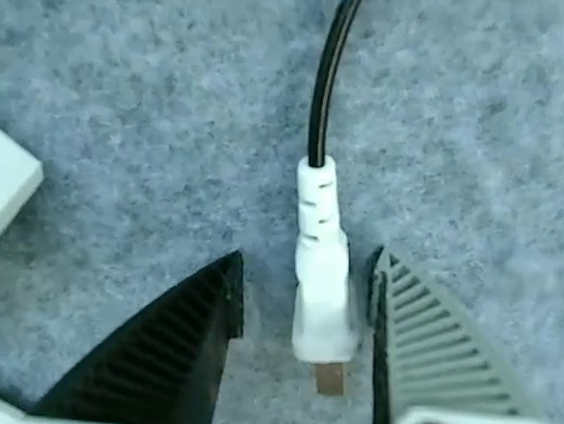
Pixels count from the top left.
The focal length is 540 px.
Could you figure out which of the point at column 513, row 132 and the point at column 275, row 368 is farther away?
point at column 275, row 368

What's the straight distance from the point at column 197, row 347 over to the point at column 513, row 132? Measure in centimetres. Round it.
7

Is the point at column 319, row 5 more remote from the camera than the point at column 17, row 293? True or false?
false

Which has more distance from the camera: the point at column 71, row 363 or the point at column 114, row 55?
point at column 71, row 363

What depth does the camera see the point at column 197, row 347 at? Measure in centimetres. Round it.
10

